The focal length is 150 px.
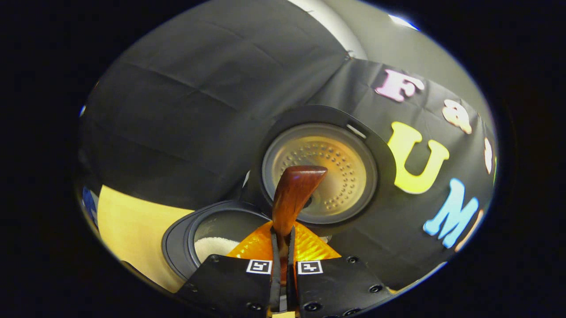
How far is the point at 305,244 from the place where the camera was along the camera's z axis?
93 mm

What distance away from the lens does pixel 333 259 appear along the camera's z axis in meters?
0.062

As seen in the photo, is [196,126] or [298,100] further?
[298,100]

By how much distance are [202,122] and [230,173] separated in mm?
410

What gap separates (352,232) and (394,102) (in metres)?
0.745

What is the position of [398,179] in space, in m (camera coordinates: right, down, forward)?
(0.475, 0.079, 0.443)

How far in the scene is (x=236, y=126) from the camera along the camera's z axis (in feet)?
2.379

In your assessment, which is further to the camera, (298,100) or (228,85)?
(298,100)

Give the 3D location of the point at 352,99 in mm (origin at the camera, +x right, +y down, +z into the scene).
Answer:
(377, -400, 646)

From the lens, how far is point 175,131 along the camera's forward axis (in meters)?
0.544

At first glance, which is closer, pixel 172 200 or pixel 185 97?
pixel 185 97

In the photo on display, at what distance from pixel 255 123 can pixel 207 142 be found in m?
0.304

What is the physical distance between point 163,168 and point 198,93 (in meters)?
0.502

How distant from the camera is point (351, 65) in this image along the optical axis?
0.682 meters

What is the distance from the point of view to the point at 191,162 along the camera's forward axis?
68.0 centimetres

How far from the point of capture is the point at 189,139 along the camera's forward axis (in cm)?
60.9

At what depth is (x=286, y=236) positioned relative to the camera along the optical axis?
10.9 centimetres

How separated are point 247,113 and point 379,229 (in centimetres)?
91.4

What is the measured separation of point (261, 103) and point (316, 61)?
1.741ft

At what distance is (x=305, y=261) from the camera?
0.066 metres

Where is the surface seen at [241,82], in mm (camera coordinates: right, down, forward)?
(-223, -469, 593)
